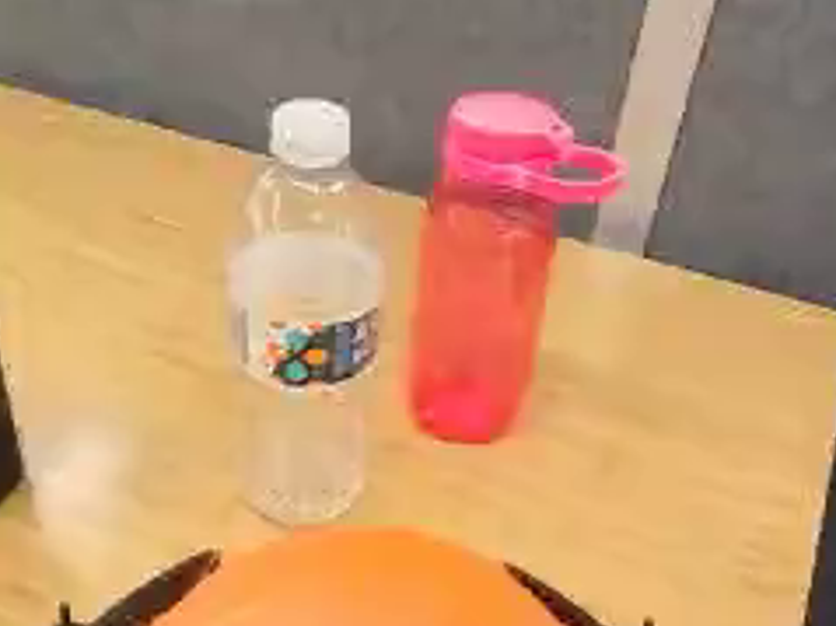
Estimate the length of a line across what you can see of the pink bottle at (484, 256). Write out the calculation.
Physical size ~ 16.9 cm
Opposite edges: (413, 414), (552, 108)
Size in the image = sqrt((552 - 413)**2 + (414 - 108)**2) = 336 px
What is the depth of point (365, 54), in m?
0.671
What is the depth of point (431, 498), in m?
0.431
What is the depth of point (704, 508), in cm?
43.2
